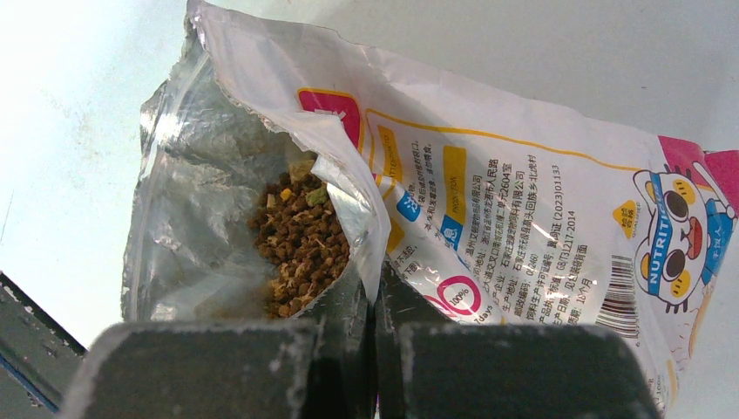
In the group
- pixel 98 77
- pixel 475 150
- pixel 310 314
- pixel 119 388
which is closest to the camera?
pixel 119 388

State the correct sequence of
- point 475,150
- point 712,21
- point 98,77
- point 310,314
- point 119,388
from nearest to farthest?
point 119,388
point 310,314
point 475,150
point 712,21
point 98,77

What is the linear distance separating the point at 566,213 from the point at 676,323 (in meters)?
0.11

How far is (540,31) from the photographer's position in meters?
0.29

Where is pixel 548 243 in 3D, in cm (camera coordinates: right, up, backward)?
(7.2, -1.3, -15.2)

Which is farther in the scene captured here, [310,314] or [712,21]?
[712,21]

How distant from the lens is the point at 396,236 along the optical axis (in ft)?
0.48

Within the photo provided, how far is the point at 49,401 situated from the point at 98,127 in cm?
26.9

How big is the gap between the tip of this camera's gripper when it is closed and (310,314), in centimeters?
6.6

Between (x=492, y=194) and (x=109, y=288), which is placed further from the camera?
(x=109, y=288)

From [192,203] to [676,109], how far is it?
1.187 feet

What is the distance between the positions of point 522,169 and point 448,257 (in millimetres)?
45

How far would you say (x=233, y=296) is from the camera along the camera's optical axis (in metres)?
0.27

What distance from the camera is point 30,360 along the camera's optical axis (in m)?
0.36

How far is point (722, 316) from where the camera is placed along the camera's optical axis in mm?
288

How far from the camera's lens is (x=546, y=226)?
15.0cm

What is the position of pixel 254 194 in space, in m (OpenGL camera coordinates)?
(-0.089, 0.012, -0.282)

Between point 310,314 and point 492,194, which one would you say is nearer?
point 310,314

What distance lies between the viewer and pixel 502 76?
29.3cm

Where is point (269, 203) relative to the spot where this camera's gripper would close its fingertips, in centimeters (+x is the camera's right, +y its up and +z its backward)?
(-7.6, 2.3, -13.1)

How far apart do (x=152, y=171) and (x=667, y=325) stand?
306 millimetres

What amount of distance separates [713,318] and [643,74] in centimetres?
19.6

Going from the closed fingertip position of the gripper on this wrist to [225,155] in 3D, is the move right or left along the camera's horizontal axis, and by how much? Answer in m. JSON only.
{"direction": "left", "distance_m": 0.101}

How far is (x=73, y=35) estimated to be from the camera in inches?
13.04

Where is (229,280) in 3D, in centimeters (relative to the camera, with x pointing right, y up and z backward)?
(-10.5, -5.2, -27.4)

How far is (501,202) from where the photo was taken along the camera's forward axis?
14.8 cm

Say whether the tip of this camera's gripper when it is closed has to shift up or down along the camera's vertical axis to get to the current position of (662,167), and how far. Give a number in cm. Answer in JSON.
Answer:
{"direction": "up", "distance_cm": 3.9}
